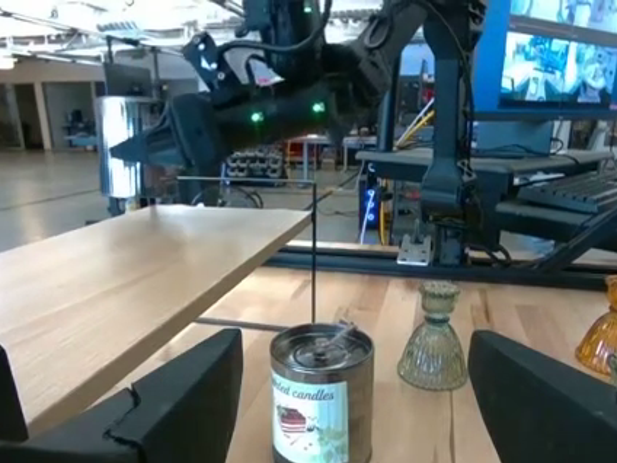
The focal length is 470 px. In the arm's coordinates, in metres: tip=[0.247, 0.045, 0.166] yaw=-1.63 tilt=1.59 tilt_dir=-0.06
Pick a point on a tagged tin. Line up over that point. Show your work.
Tagged tin: at (322, 369)
Where the gripper would land: below the picture
Offset right in the picture ≈ -0.007 m
Offset up in the picture ≈ 0.164 m
Picture right, in the arm's axes = (cos(yaw), sin(yaw)) = (cos(-1.63), sin(-1.63)) = (-0.059, -0.998)
Picture up, in the arm's axes = (-sin(yaw), cos(yaw)) = (0.998, -0.059)
Move = offset right · picture right + offset up · picture up = -0.007 · (-0.059, -0.998) + 0.164 · (0.998, -0.059) = (0.164, -0.003) m
New position = tip + move = (0.247, 0.045) + (0.164, -0.003) = (0.411, 0.042) m
Length of the move = √(0.164² + (-0.003)²) = 0.164 m
Already lined up (within 0.02 m)? 0.164 ≥ 0.02, so no
